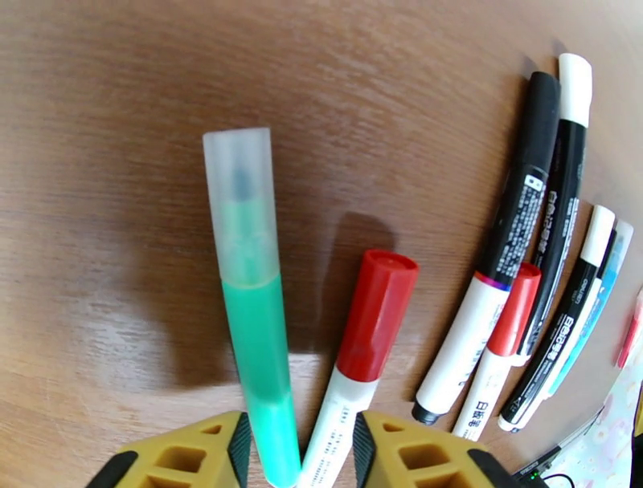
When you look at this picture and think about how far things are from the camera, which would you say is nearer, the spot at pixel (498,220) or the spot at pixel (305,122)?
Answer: The spot at pixel (305,122).
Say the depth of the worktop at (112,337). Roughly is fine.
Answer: 3 inches.
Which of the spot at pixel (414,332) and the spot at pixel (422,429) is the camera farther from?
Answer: The spot at pixel (414,332).
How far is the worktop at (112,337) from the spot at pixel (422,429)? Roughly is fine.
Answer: 4 inches.
